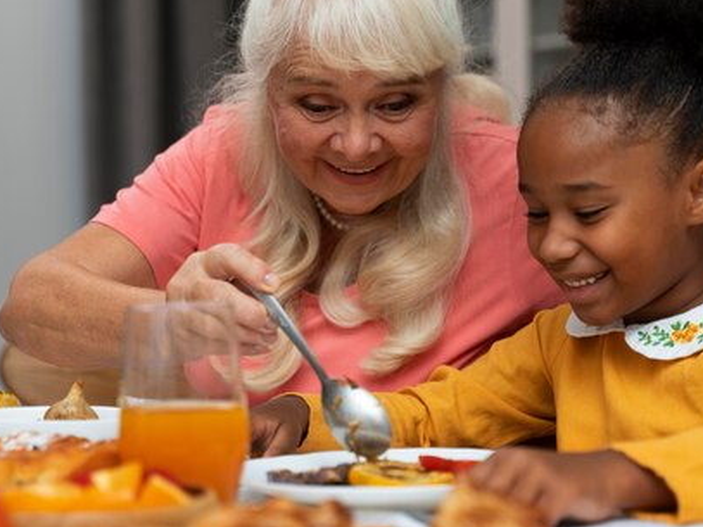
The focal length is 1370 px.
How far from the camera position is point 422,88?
1.67 m

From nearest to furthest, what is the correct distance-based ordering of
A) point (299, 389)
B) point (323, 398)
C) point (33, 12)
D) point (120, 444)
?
1. point (120, 444)
2. point (323, 398)
3. point (299, 389)
4. point (33, 12)

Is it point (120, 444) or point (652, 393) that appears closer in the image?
point (120, 444)

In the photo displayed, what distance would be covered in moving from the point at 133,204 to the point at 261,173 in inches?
7.7

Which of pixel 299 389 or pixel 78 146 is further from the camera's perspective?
pixel 78 146

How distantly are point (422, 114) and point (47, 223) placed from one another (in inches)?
97.3

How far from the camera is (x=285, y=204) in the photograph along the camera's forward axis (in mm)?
1810

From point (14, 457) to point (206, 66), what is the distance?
3.38m

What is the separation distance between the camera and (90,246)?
1.87 metres

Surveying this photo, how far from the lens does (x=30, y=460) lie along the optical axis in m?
0.81

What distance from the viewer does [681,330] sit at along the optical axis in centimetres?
130

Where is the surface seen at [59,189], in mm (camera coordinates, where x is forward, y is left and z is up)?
(4009, 847, 216)

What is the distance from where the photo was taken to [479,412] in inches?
57.4

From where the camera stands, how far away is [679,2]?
1381 millimetres

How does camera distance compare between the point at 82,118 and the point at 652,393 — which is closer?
the point at 652,393

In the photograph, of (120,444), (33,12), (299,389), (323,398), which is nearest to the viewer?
(120,444)

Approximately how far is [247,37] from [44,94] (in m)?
2.33

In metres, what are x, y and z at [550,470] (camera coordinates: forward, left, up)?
(0.87, -0.13, -0.13)

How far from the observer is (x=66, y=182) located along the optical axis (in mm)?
4030

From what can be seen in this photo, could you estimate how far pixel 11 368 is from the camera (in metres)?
2.38

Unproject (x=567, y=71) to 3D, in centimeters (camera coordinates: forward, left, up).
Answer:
(140, -22, 20)

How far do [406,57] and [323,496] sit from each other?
0.83 metres

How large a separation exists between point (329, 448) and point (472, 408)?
19 centimetres
